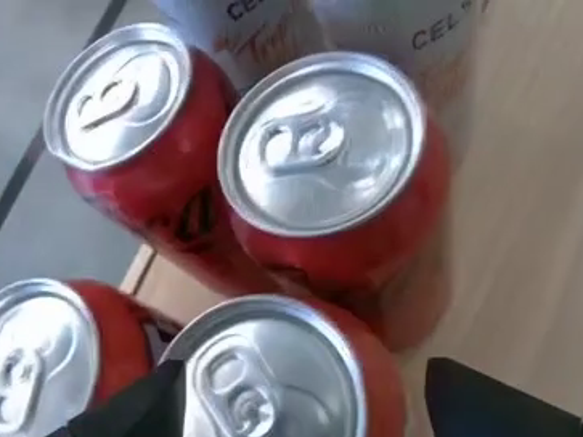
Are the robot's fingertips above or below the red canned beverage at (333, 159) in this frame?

Below

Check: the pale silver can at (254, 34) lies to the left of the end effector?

Yes

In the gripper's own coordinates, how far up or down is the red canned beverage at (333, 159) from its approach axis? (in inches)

1.7 in up

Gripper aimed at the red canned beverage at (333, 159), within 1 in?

No

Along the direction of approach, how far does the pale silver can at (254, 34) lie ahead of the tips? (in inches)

5.1 in

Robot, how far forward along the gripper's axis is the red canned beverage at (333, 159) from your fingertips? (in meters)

0.040 m

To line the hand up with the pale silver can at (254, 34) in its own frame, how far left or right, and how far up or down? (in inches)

0.6 in left, 3.2 in up

